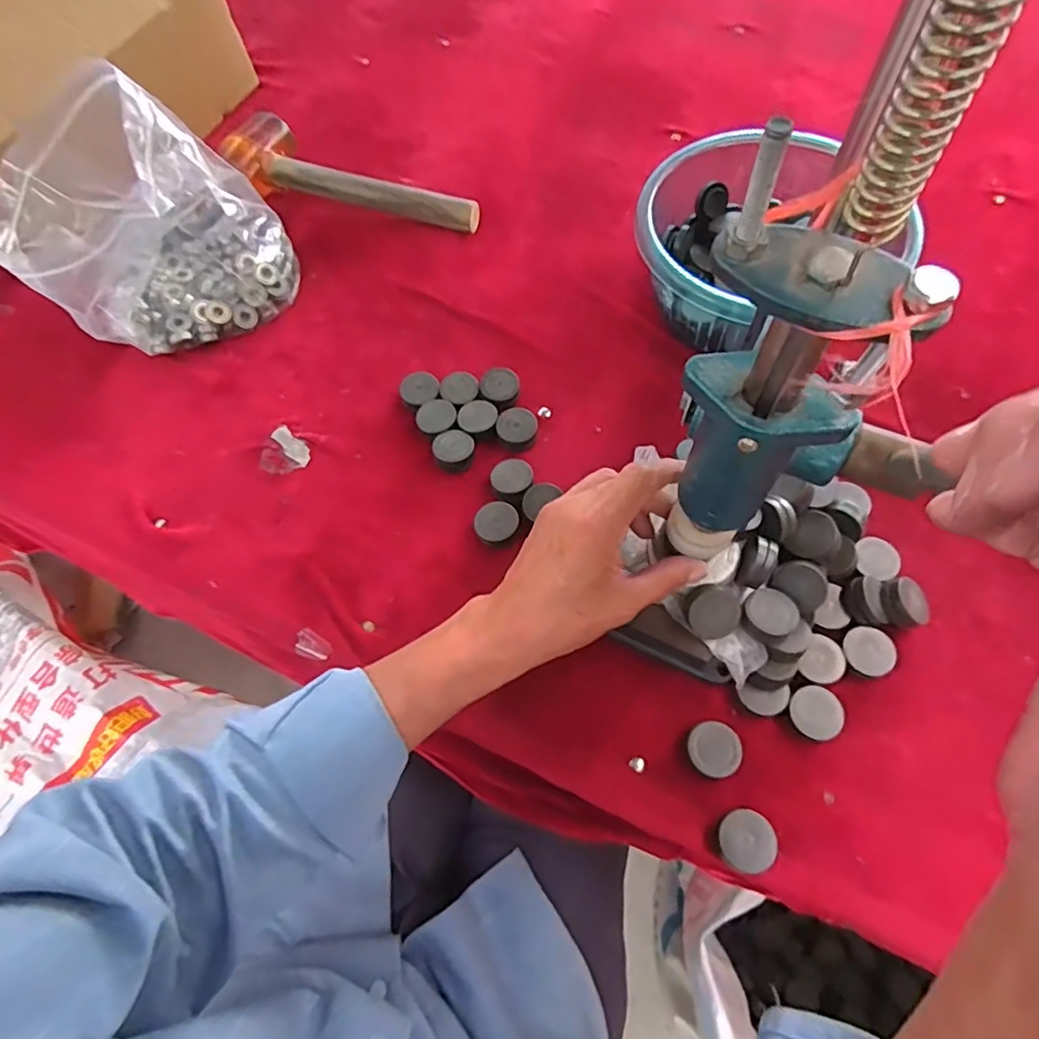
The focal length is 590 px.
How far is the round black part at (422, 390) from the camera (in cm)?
49.5
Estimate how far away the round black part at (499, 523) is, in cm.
43.9
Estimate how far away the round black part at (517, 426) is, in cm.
47.7
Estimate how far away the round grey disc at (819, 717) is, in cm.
37.4
